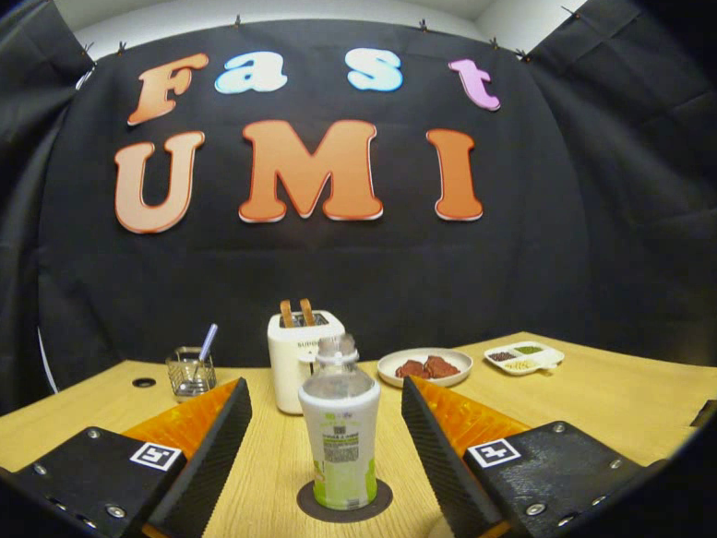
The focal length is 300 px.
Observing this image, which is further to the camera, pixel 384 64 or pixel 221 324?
pixel 384 64

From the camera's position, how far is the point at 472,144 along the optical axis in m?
0.766

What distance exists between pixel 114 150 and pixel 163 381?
717 millimetres

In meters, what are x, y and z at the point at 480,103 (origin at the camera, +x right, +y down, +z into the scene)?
(0.421, -0.613, 0.799)

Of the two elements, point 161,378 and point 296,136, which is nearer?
point 161,378

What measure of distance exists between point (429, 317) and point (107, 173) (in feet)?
3.182

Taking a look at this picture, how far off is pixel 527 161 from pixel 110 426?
1252mm

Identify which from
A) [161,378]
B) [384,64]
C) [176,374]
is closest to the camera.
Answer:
[176,374]

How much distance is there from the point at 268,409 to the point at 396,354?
0.985ft

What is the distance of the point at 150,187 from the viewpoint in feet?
1.959

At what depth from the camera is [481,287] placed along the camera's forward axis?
0.756 meters

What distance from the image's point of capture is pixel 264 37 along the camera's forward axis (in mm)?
683

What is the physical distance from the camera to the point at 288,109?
66.5 cm

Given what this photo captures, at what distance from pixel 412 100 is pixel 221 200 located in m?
0.622

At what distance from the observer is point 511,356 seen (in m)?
0.550

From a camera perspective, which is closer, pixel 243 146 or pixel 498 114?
pixel 243 146

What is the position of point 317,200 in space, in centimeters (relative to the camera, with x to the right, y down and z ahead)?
(-9.0, -17.6, 66.1)

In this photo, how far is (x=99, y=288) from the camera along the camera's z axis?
56.5cm

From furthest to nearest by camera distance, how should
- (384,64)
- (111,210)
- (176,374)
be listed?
(384,64)
(111,210)
(176,374)

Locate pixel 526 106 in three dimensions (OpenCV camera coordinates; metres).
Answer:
(0.657, -0.682, 0.848)

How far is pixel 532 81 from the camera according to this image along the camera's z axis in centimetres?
88.2

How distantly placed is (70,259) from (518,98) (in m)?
1.599

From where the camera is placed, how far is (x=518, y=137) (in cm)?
81.9
